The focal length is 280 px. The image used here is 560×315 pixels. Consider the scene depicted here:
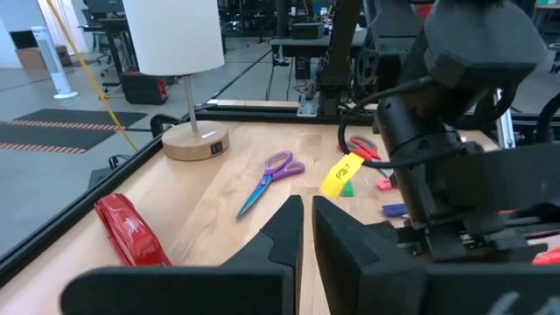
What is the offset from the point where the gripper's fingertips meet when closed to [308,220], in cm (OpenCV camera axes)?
(2.7, 6.6, 29.6)

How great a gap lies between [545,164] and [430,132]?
0.240ft

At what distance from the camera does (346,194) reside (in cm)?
45.4

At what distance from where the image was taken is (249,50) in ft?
16.894

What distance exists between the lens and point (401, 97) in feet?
0.748

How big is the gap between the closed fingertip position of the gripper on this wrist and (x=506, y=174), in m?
0.120

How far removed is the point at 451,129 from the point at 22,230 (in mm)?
2206

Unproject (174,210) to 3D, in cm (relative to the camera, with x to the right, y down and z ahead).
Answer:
(-16.4, 7.6, 43.1)

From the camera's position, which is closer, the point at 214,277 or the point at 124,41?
the point at 214,277

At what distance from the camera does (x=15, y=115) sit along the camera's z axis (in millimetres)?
3393

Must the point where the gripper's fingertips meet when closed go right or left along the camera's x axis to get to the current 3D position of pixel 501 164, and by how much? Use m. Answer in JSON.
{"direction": "right", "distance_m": 0.110}

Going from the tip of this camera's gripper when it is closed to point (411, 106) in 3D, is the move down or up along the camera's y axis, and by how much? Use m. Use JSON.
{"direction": "up", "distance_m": 0.061}

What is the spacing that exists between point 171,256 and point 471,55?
35.9cm

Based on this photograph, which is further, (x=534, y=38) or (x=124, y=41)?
(x=124, y=41)

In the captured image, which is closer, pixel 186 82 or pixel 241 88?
pixel 186 82

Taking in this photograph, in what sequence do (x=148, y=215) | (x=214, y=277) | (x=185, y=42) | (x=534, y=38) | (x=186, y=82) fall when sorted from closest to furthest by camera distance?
(x=214, y=277)
(x=534, y=38)
(x=148, y=215)
(x=185, y=42)
(x=186, y=82)

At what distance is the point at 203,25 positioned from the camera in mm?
486

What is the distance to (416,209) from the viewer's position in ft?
0.665

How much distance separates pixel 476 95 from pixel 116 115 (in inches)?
149.15

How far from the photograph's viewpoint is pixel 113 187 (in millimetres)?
480

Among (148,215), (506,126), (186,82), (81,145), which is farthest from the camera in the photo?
(81,145)

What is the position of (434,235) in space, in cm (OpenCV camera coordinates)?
(10.1, 5.0, 18.8)

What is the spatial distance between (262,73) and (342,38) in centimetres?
430.5

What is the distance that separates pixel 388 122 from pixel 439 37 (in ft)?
0.277

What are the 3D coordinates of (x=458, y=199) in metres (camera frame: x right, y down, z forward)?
(0.113, 0.025, 0.180)

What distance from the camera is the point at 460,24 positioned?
0.539ft

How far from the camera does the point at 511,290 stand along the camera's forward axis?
0.036 meters
